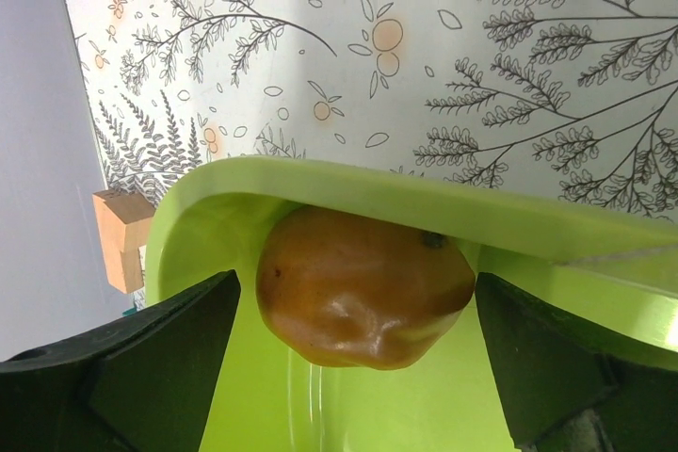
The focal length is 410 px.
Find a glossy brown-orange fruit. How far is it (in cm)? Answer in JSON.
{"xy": [365, 286], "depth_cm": 12.9}
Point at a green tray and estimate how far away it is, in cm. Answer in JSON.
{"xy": [356, 189], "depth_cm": 10.2}
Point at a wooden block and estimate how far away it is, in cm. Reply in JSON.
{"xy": [122, 235], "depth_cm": 26.0}
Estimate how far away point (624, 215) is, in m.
0.084
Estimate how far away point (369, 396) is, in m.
0.211
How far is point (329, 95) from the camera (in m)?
0.171
